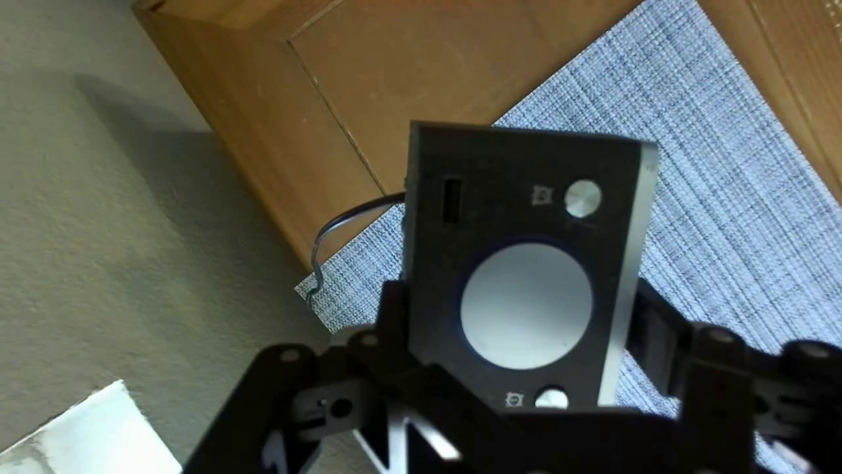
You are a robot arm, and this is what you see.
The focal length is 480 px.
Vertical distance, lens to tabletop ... 33.9 centimetres
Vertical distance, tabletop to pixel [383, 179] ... 0.0 centimetres
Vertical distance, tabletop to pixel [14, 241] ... 11.1 centimetres
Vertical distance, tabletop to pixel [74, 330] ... 11.5 centimetres
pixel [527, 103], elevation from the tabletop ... 0.0 centimetres
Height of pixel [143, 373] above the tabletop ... 9.4 centimetres
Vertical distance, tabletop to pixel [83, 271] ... 8.5 centimetres
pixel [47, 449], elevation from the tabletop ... 10.8 centimetres
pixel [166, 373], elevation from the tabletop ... 8.1 centimetres
